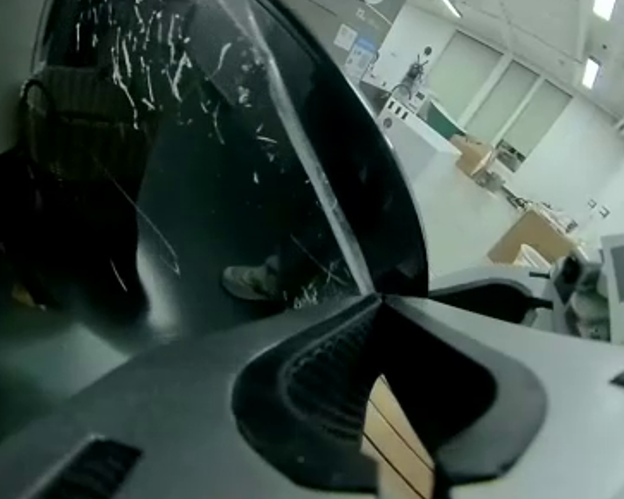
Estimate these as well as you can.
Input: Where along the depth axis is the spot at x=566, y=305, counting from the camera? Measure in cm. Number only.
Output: 11
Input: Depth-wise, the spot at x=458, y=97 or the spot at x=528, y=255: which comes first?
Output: spot at x=528, y=255
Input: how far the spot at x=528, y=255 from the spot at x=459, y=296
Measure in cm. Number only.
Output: 200
